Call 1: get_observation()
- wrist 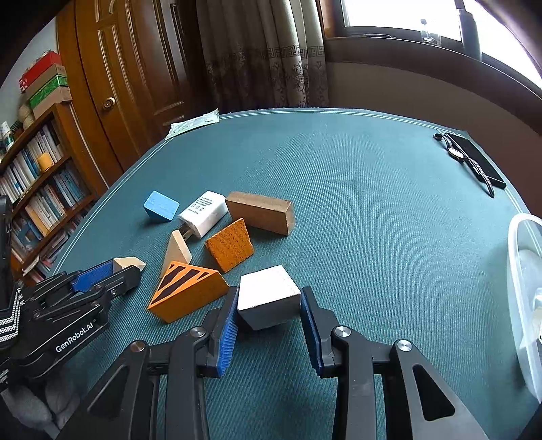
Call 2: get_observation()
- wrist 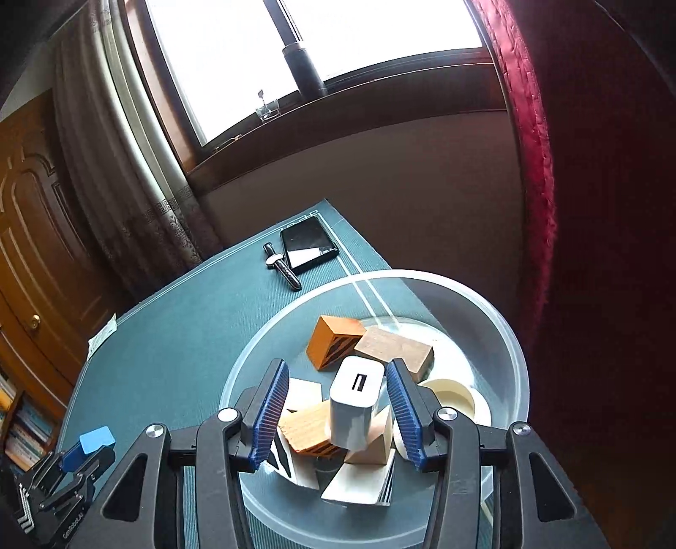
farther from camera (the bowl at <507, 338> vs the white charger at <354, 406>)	the bowl
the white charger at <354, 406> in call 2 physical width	0.8 inches
